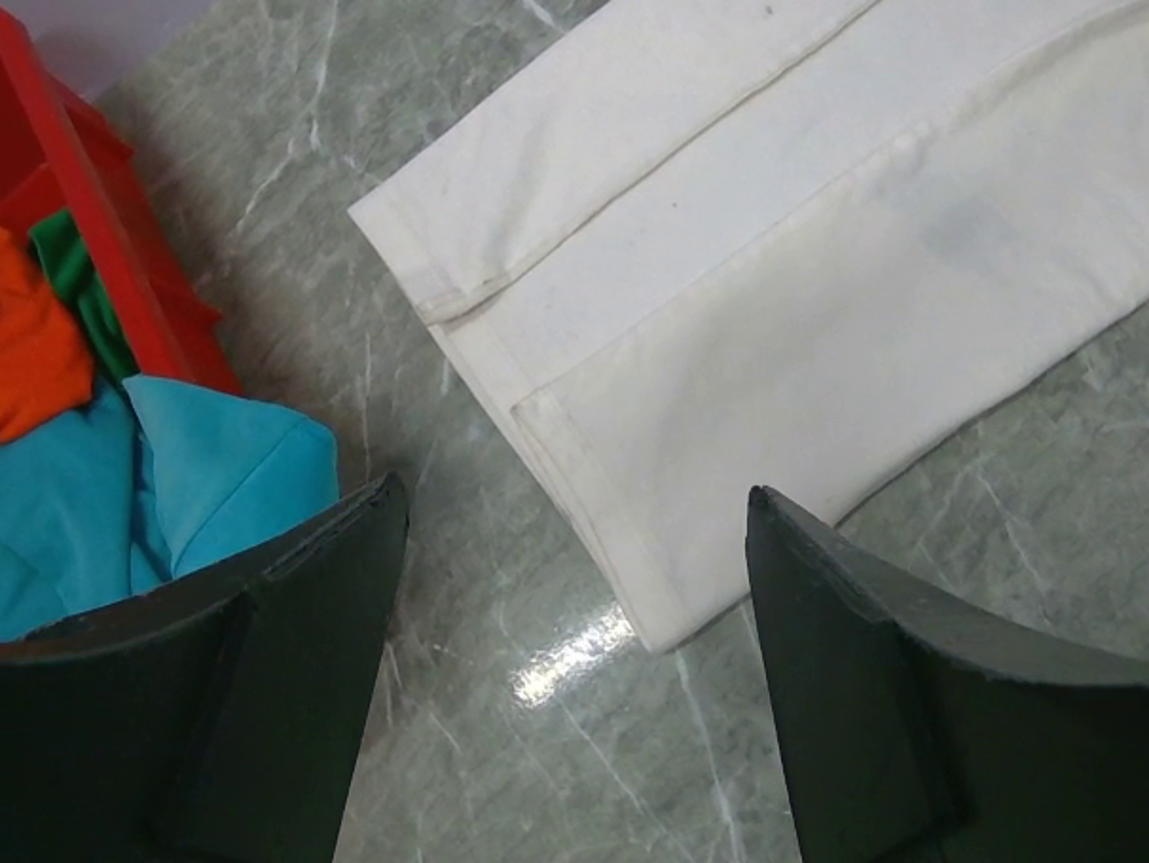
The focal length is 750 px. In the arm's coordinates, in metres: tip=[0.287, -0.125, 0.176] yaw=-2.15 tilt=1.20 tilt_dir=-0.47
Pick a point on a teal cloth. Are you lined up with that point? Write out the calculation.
Teal cloth: pixel (120, 501)
Going straight down, the gripper lands at: (699, 572)
Error right in the image ≈ -0.265 m
Error up in the image ≈ 0.033 m
Image right, in the arm's axes = (cos(yaw), sin(yaw)) = (cos(-2.15), sin(-2.15)) = (-0.547, -0.837)
Image up, in the arm's axes = (-sin(yaw), cos(yaw)) = (0.837, -0.547)
Move = error right × image right + error up × image up = -0.265 × (-0.547, -0.837) + 0.033 × (0.837, -0.547) = (0.173, 0.204) m
Goal = tip + move = (0.287, -0.125) + (0.173, 0.204) = (0.460, 0.079) m
Length of the move = √(0.173² + 0.204²) = 0.267 m
Lined up (within 0.02 m)? 0.267 ≥ 0.02, so no
